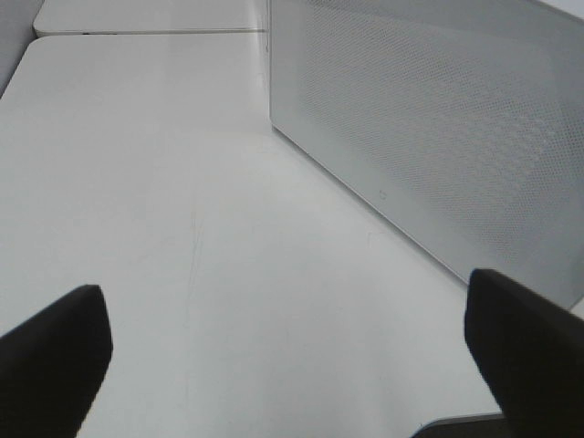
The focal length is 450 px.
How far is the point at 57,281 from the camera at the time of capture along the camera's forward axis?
1.328ft

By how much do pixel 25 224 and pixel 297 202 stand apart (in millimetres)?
270

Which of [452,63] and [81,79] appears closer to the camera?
[452,63]

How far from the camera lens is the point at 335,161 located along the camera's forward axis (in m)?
0.481

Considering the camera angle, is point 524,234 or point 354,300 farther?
point 354,300

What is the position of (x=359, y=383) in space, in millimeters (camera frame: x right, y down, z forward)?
(53, 143, 351)

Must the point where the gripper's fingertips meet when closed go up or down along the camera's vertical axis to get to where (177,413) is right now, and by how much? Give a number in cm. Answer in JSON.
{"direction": "down", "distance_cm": 12.6}

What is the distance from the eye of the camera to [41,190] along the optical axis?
477 mm

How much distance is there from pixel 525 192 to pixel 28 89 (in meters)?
0.591

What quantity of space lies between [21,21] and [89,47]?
4.32 inches

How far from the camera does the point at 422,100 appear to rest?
0.348m

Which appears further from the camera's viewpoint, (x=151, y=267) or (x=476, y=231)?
(x=151, y=267)

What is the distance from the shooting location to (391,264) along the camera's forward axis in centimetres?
42.6

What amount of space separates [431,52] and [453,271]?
0.202 m

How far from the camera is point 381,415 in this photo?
13.23 inches

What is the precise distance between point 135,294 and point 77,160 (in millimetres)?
197

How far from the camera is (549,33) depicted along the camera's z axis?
25.7 cm

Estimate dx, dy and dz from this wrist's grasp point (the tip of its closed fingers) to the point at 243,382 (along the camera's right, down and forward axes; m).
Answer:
(-0.036, 0.110, 0.228)

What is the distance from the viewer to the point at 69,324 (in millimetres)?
101

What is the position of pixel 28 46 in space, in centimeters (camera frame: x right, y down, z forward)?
(-39.1, -22.9, 67.9)

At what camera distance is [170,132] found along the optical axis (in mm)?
542

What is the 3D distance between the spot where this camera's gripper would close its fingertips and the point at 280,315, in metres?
0.276

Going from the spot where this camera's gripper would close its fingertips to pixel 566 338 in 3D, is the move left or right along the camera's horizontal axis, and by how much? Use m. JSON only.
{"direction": "right", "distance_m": 0.051}

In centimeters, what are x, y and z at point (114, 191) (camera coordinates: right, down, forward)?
(-18.6, -0.8, 47.8)

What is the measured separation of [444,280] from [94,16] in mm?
658

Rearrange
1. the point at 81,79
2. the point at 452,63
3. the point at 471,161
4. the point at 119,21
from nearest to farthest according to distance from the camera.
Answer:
the point at 452,63 < the point at 471,161 < the point at 81,79 < the point at 119,21

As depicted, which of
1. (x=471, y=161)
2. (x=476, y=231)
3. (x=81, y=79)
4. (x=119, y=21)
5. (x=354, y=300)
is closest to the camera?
(x=471, y=161)
